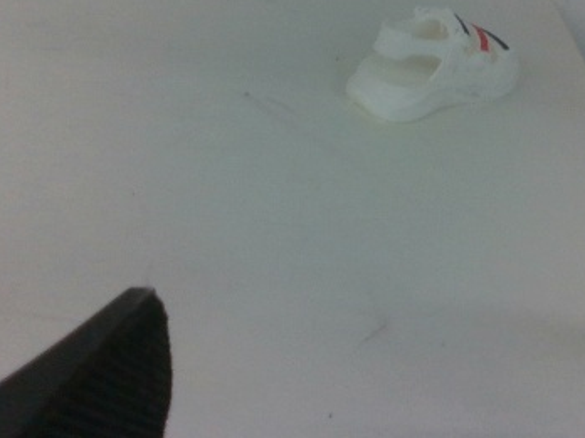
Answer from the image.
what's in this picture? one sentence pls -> A small white shoe-shaped object with dark and red stripes sits near the top right of a scuffed pale surface, with a dark ridged gripper finger poking in at the bottom left.
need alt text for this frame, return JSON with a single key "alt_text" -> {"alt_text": "Small white shoe-like object with red and dark stripes on a pale surface, with a dark gripper finger in the lower left corner"}
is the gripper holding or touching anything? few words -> Nothing that can be seen
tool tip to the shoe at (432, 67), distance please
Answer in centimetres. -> 37.0
